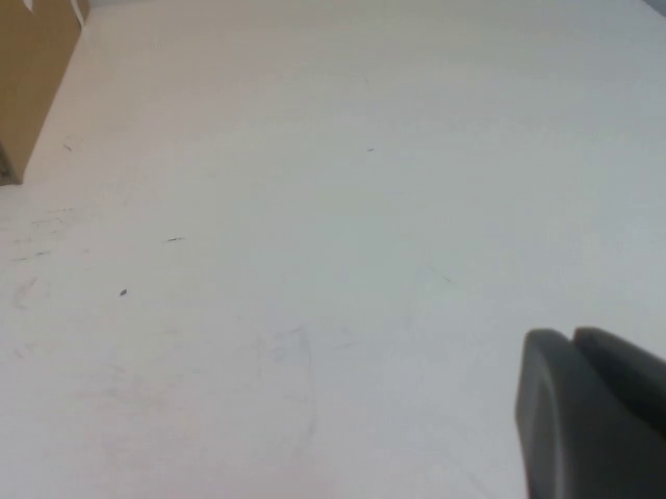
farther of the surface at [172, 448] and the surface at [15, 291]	surface at [15, 291]
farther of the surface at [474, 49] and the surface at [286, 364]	surface at [474, 49]
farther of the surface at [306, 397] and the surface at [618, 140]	surface at [618, 140]
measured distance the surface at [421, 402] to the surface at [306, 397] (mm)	50
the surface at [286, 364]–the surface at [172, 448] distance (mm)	62
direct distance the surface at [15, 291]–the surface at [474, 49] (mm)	402
